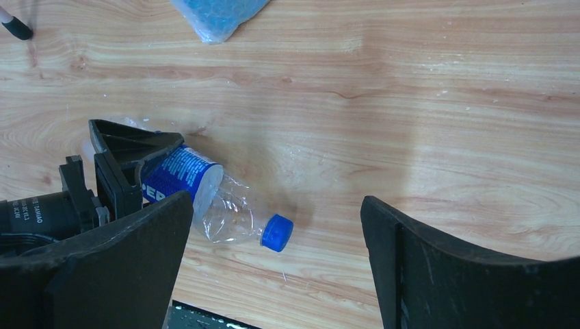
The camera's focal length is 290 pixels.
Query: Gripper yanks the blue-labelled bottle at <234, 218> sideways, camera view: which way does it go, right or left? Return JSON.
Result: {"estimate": "right"}
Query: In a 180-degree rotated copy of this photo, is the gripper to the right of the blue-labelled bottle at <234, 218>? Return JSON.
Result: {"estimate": "no"}
